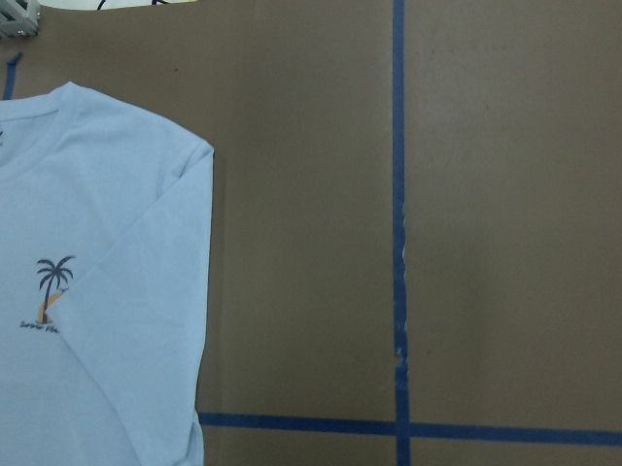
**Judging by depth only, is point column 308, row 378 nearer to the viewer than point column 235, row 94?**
Yes.

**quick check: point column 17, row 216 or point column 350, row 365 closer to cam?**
The nearer one is point column 350, row 365.

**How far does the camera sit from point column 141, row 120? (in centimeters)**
43.5 cm or so.

